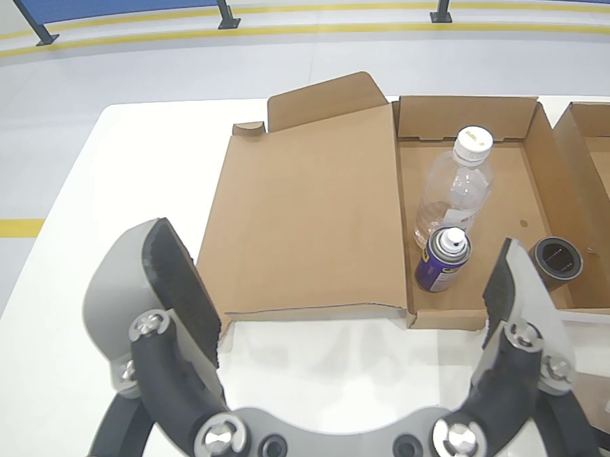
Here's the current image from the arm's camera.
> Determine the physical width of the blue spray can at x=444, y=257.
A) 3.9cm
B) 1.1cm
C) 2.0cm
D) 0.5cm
A) 3.9cm
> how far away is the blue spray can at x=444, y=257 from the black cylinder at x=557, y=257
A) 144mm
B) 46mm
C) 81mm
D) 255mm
A) 144mm
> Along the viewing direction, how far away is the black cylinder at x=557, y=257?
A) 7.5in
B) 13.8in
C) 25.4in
B) 13.8in
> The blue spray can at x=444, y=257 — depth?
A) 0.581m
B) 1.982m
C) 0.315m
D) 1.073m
C) 0.315m
